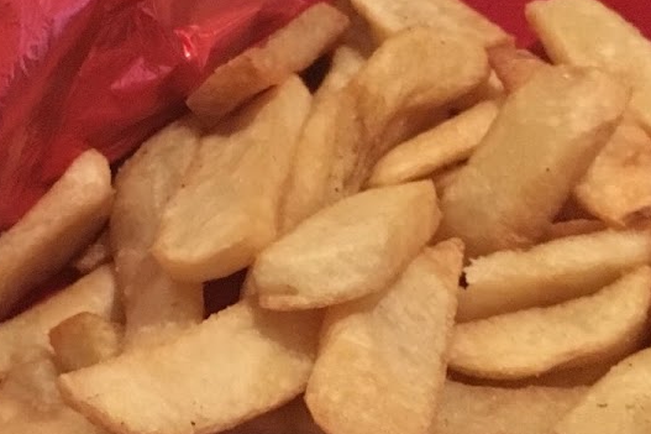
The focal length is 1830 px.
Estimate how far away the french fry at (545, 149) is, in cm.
32.6
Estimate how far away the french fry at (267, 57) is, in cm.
36.4
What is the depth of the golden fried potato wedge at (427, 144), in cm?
34.1
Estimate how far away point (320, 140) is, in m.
0.34
